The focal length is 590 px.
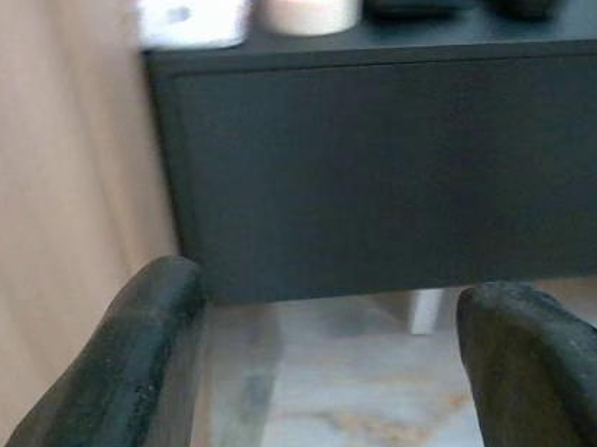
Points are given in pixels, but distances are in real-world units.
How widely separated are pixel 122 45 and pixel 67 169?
3.98 inches

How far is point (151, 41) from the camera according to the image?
1.785ft

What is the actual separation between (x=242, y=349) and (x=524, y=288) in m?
0.93

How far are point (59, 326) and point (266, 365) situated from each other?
0.49 meters

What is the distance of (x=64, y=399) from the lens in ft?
0.20

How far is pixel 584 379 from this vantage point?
0.07 metres

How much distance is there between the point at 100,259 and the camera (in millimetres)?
480

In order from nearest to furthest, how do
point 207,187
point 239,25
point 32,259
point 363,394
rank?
1. point 32,259
2. point 239,25
3. point 207,187
4. point 363,394

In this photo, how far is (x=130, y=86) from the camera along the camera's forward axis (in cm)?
47.5

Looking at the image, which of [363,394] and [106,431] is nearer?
[106,431]

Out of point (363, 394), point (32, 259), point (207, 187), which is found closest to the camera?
point (32, 259)

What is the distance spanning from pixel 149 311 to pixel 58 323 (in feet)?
1.63

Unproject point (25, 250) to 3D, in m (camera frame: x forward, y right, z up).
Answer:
(0.467, -0.219, -0.022)

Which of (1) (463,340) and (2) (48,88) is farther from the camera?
(2) (48,88)

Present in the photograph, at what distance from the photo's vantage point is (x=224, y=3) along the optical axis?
0.54 meters

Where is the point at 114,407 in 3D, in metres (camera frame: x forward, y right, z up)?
(0.060, -0.019, -0.019)

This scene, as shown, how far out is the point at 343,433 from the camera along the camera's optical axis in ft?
2.87

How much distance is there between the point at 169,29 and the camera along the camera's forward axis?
0.54m

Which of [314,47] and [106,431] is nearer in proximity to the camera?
[106,431]

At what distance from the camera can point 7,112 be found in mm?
391

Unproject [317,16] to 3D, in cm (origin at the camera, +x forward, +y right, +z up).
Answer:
(58.8, 1.8, 20.1)

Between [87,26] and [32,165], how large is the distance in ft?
0.38

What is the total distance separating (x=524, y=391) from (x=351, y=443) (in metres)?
0.84
